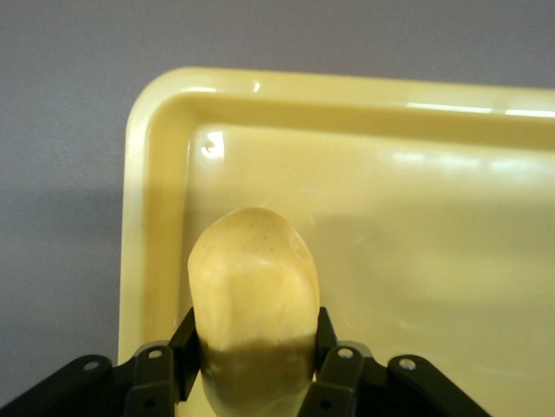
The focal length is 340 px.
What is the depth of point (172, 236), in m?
0.213
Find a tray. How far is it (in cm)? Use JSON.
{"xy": [414, 187], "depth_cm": 19.9}
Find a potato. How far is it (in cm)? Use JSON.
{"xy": [253, 278], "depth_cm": 12.5}
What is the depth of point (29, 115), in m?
0.220
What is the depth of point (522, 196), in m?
0.193
